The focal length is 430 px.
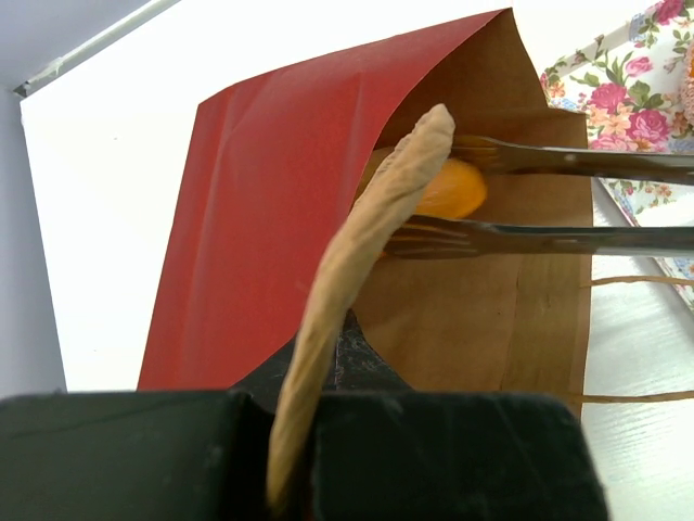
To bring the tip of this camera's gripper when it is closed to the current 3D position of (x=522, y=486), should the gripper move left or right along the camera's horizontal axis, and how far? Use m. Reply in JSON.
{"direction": "right", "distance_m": 0.018}

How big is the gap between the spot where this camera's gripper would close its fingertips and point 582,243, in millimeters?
99

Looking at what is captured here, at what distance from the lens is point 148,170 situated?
0.471m

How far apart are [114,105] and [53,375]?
0.317m

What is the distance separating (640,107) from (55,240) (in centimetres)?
60.5

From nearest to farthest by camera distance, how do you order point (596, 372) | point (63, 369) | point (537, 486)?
point (537, 486) → point (596, 372) → point (63, 369)

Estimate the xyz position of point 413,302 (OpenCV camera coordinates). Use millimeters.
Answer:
(49, 27, 326)

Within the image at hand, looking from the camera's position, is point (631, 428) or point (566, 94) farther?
point (566, 94)

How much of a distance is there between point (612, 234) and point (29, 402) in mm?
174

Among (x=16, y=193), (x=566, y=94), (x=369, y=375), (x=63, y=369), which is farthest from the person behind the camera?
(x=16, y=193)

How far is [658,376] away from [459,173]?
0.757ft

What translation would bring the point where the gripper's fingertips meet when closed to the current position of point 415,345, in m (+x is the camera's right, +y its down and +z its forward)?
(0.055, 0.043, 0.169)

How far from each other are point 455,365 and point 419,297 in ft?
0.185

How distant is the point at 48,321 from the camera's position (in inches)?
18.66

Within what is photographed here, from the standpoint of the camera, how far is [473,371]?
29.5 cm

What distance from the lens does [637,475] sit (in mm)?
294

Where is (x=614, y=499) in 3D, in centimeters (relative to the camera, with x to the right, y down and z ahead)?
(18.6, 16.4, 29.6)

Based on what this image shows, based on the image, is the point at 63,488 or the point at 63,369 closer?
the point at 63,488

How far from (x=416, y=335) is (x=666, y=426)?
0.184 metres

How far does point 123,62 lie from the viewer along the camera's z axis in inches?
20.30

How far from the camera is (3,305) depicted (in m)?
0.461

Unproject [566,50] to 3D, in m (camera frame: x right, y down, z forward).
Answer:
(0.187, -0.186, 0.361)

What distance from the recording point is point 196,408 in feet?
0.111

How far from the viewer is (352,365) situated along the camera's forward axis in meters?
0.091

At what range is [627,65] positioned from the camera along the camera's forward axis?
13.57 inches

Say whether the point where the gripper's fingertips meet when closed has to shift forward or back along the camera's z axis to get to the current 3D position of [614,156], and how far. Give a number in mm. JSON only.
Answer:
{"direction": "forward", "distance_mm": 27}

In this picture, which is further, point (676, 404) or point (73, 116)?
point (73, 116)
